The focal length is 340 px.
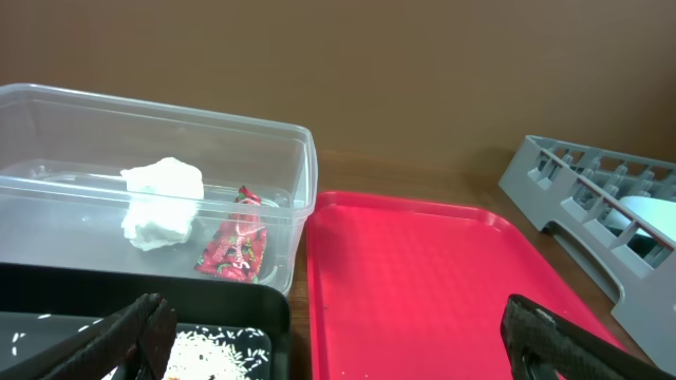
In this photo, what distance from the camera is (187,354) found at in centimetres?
24.8

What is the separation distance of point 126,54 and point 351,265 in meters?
0.466

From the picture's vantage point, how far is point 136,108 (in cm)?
37.3

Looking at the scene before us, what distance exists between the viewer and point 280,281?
32.3 centimetres

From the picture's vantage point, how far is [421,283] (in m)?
0.367

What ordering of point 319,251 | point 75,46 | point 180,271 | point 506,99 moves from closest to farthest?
point 180,271 → point 319,251 → point 75,46 → point 506,99

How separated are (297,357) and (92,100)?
339mm

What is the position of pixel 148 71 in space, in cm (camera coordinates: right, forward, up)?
(-29.8, 53.1, 18.7)

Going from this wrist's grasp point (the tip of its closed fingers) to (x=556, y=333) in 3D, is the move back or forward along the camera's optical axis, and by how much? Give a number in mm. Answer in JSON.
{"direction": "back", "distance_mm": 24}

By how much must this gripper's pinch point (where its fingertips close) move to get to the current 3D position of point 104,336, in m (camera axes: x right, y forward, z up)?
(-0.047, -0.026, 0.004)

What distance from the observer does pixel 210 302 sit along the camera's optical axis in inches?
10.38

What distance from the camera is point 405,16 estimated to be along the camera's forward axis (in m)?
0.529

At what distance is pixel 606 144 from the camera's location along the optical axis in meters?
0.688

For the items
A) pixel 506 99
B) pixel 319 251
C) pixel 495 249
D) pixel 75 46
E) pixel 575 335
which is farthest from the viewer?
pixel 506 99

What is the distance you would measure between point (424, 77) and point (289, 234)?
42.3cm

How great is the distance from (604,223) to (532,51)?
31.2 centimetres

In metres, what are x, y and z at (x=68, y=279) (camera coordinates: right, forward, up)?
(-0.195, 0.244, -0.064)

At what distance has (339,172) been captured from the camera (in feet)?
1.831

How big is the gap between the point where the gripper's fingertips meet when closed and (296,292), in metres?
0.241

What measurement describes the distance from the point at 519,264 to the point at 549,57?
1.249 feet

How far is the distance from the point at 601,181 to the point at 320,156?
525 mm

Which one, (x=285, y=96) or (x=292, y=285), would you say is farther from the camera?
(x=285, y=96)

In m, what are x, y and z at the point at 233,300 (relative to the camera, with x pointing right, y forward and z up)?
(-0.081, 0.265, -0.085)

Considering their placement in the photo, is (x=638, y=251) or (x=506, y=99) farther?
(x=506, y=99)

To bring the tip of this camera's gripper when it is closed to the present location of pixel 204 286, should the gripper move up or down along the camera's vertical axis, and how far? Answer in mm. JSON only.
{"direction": "down", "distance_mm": 38}

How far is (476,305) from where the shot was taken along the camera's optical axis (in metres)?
0.354

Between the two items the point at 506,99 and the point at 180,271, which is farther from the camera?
the point at 506,99
